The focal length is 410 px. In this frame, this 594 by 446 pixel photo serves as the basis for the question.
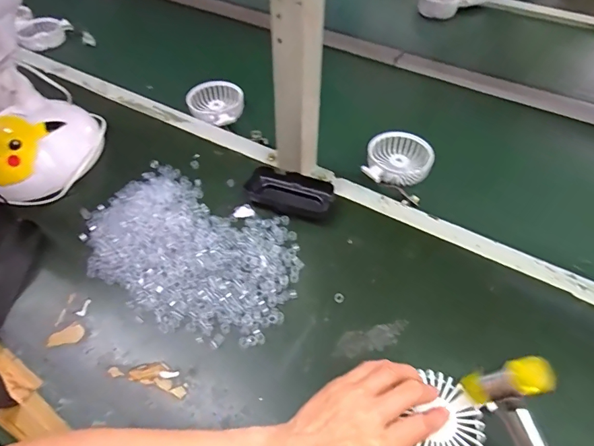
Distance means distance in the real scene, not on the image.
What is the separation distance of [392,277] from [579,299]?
19.2 cm

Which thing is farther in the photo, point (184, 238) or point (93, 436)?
point (184, 238)

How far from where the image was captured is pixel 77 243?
48.7cm

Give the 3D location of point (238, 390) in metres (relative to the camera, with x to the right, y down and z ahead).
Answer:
(-0.056, 0.158, 0.387)

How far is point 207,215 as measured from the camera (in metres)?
0.511

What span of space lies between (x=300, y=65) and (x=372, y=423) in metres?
0.354

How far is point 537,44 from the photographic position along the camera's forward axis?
922 mm

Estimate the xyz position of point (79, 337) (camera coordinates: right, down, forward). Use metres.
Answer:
(-0.222, 0.117, 0.419)

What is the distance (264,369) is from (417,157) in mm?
366

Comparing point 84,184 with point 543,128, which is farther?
point 543,128

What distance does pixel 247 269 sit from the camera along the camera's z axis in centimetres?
46.0

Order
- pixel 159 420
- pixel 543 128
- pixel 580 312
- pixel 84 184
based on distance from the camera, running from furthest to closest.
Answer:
1. pixel 543 128
2. pixel 84 184
3. pixel 580 312
4. pixel 159 420

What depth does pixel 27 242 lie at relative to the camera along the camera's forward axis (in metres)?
0.472

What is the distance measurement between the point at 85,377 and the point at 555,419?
1.437ft

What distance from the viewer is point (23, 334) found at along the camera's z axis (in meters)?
0.419

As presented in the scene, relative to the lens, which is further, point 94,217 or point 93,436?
point 94,217

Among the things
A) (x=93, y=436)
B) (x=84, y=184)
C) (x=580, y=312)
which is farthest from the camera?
(x=84, y=184)

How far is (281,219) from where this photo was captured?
19.96 inches

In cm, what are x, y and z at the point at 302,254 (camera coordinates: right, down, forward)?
(0.7, 3.6, 47.4)

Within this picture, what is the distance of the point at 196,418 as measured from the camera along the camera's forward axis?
1.217 feet

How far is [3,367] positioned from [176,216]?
22.7cm

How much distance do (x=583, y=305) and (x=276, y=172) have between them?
373 mm

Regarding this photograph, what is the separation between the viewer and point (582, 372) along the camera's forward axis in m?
0.394
